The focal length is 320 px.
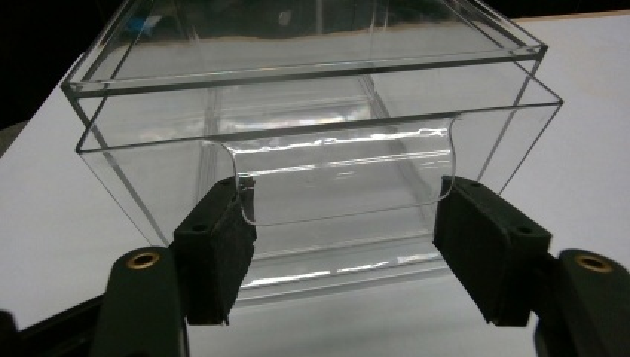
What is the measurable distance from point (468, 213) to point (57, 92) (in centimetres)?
37.3

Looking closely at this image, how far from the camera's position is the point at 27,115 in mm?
1025

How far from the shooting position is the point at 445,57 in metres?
0.105

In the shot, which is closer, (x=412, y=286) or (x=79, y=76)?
(x=79, y=76)

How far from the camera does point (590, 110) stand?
0.900ft

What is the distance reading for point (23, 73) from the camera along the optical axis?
3.195ft

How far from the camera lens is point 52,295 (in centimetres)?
17.0

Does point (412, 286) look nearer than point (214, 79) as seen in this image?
No

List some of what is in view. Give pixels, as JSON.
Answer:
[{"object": "box", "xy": [312, 134]}]

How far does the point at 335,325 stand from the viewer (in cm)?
15.8

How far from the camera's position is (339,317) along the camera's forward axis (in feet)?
0.525

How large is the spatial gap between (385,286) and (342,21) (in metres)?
0.227

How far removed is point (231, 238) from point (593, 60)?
1.398ft

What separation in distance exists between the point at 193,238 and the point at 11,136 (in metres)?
1.317

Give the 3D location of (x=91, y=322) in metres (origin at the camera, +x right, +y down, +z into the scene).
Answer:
(-0.044, 0.028, 0.062)

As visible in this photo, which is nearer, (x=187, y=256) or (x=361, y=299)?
(x=187, y=256)

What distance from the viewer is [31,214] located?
205 millimetres

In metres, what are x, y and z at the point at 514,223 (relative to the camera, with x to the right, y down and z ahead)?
(0.045, 0.010, 0.072)
